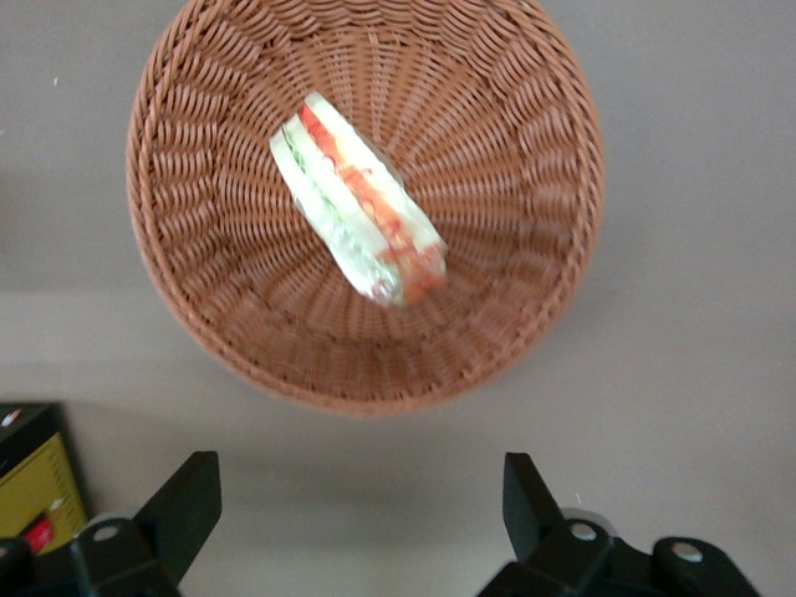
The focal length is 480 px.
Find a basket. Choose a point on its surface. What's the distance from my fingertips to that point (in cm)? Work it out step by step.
Where the fingertips would meet: pixel (365, 459), depth ≈ 16.3 cm
Basket: pixel (468, 92), depth ≈ 31.4 cm
Forward = object depth - fingertip depth = 31.4 - 16.3 = 15.1 cm
Right of the fingertips ≈ 5.6 cm
Down from the fingertips ≈ -19.1 cm
Total distance = sqrt(forward^2 + right^2 + down^2) = sqrt(15.1^2 + 5.6^2 + (-19.1)^2) = 25.0 cm
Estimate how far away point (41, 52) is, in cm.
32.1
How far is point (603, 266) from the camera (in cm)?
36.2
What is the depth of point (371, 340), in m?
0.37
